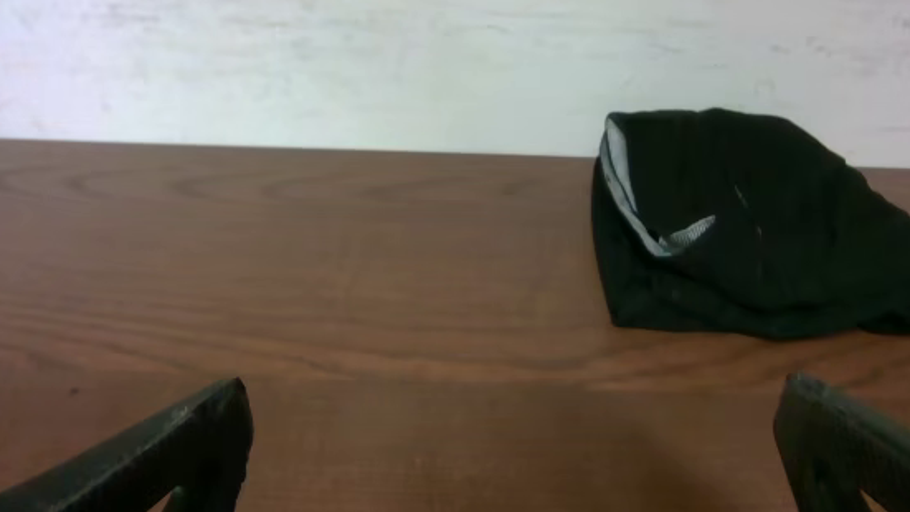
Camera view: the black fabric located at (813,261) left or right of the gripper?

Right.

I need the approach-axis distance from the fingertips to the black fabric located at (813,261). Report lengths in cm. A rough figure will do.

Approximately 28 centimetres.

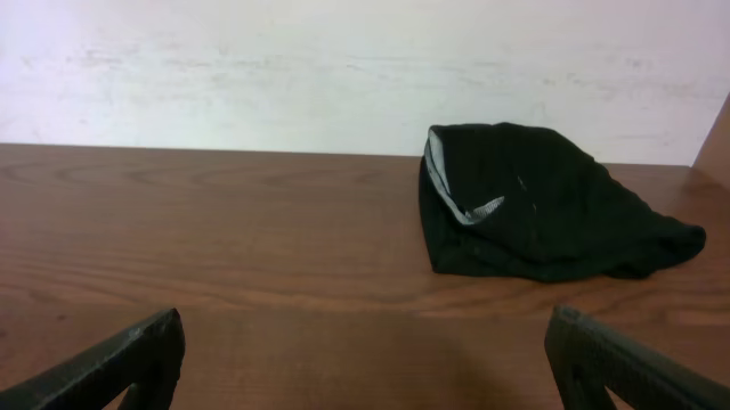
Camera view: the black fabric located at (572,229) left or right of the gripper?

Right.

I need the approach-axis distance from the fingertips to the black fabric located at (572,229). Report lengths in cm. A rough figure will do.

Approximately 28 centimetres.

